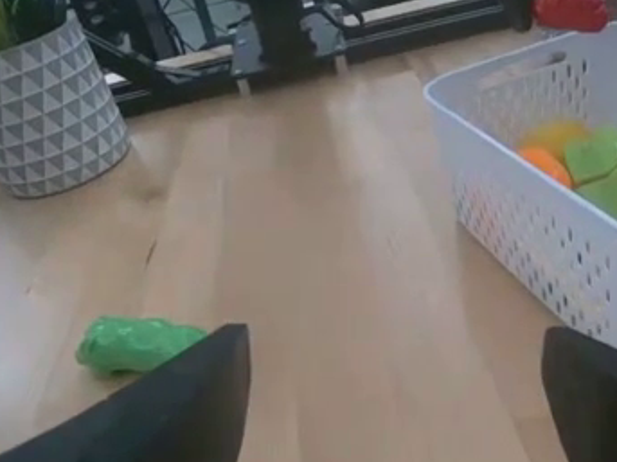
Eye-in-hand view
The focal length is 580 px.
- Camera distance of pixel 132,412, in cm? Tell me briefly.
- Pixel 132,412 appears at a camera distance of 6.9 centimeters.
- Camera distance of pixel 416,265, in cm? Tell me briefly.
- Pixel 416,265 appears at a camera distance of 34.4 centimeters.
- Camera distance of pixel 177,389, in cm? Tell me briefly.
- Pixel 177,389 appears at a camera distance of 7.5 centimeters.
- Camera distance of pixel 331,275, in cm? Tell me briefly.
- Pixel 331,275 appears at a camera distance of 35.5 centimeters.
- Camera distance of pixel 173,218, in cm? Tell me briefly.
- Pixel 173,218 appears at a camera distance of 45.8 centimeters.
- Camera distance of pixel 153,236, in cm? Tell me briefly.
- Pixel 153,236 appears at a camera distance of 44.2 centimeters.
